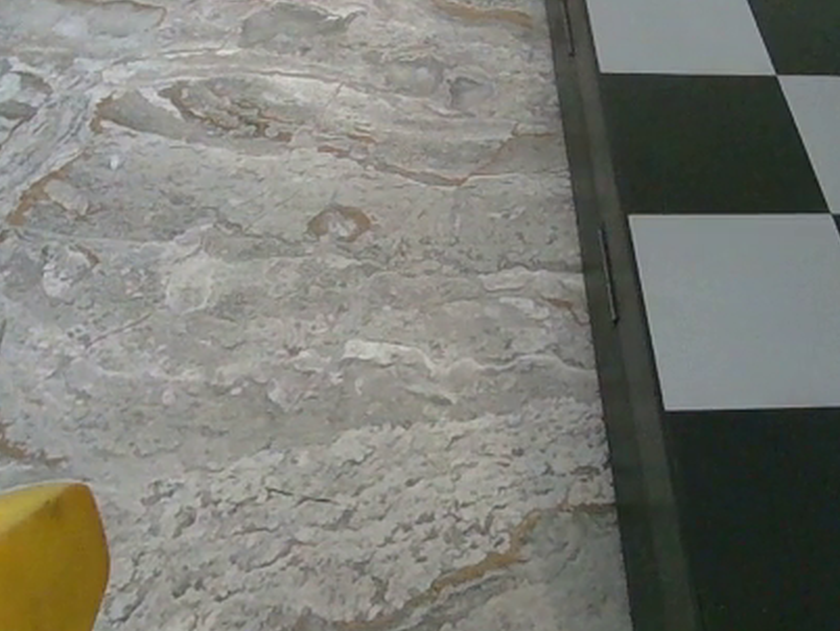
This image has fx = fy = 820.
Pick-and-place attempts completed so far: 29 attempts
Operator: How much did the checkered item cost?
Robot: The photo can't tell us its price.
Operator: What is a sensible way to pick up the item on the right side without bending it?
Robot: Hold it by its edges and lift it evenly, keeping it flat.
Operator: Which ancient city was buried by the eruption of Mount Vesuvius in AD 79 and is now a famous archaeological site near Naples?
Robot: Pompeii was buried by that eruption.
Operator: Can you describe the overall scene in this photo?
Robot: A stone-patterned surface in grey, white and tan fills most of the view. Along the right side is part of a board with dark and light squares and a dark border, and a yellow object pokes in at the lower left corner.
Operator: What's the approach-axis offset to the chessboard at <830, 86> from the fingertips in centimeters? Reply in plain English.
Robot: Something like 10.5 cm.
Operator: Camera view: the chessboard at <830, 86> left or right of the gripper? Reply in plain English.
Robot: The chessboard at <830, 86>? right.
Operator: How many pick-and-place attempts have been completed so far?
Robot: 29 attempts
